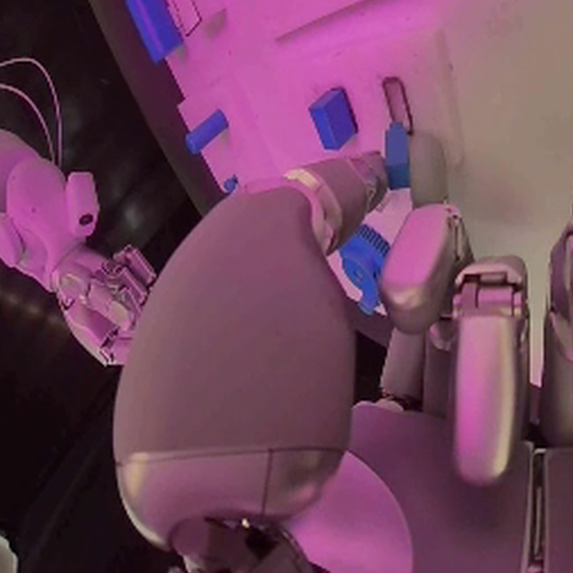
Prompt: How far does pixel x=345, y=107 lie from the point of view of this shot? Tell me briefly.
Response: Pixel x=345, y=107 appears at a camera distance of 14.7 cm.

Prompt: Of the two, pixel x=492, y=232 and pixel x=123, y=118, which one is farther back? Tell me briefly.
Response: Of pixel x=492, y=232 and pixel x=123, y=118, the camera is farther from pixel x=123, y=118.

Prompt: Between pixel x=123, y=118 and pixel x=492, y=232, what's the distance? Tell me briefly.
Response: The distance of pixel x=123, y=118 from pixel x=492, y=232 is about 130.8 cm.

